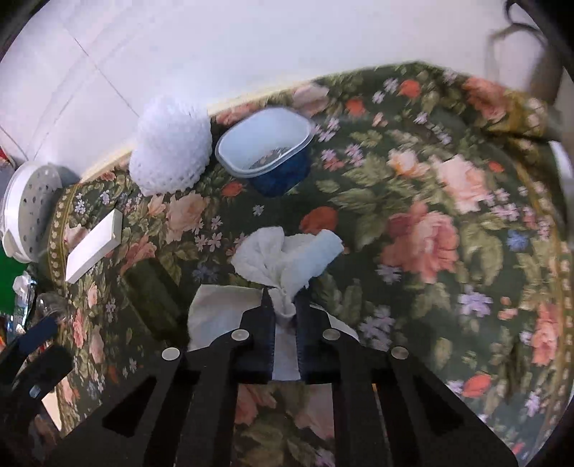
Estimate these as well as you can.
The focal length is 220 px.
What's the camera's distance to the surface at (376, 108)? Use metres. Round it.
0.17 m
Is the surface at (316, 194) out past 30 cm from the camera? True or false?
false
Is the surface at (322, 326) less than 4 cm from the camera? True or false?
false
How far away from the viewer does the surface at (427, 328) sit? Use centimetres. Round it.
10 cm
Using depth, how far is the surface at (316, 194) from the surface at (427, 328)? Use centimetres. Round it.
12 cm
